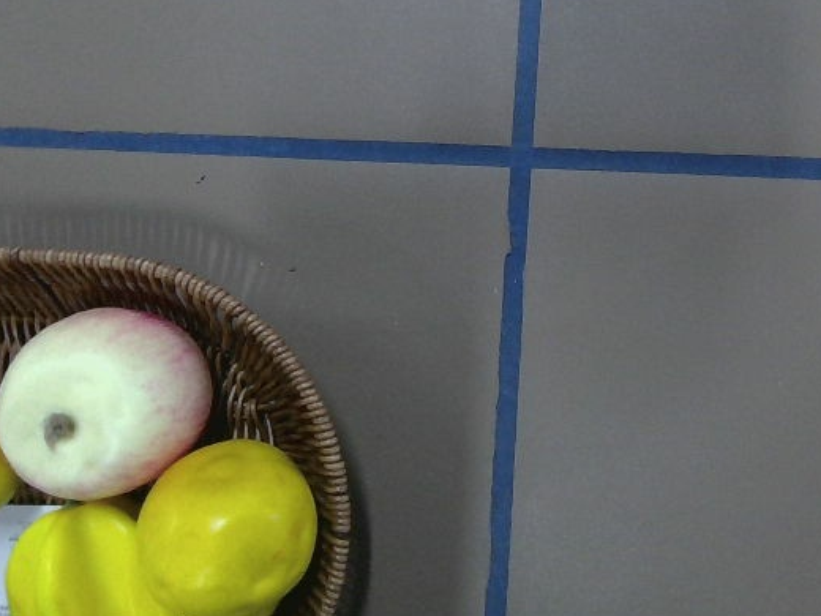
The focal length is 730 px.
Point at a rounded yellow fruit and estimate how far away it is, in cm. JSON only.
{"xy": [226, 522], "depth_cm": 27.9}
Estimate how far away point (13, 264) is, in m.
0.329
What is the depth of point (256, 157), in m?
0.361
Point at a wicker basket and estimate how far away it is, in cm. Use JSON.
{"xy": [269, 401], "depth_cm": 34.7}
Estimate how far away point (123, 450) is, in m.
0.292
